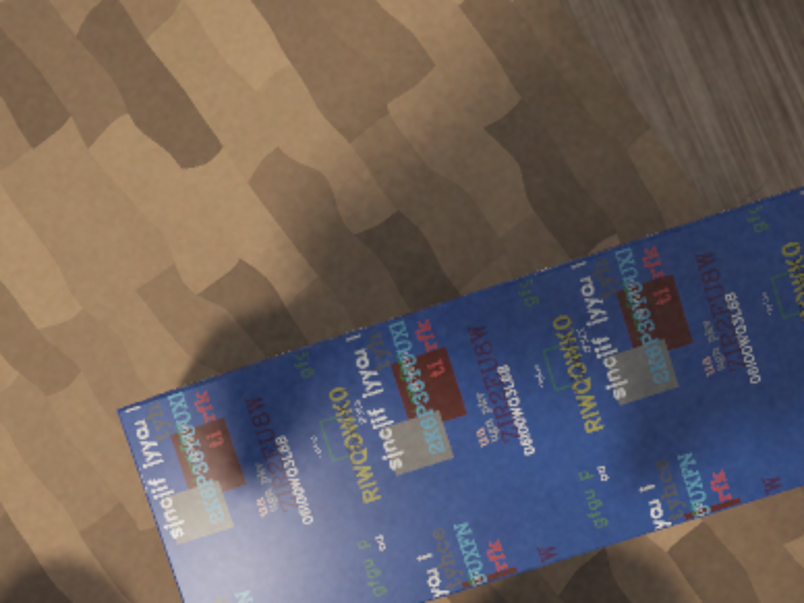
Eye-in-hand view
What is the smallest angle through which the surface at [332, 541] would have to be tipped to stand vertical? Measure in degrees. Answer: around 90 deg
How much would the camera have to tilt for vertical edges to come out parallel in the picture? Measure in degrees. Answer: around 90 deg
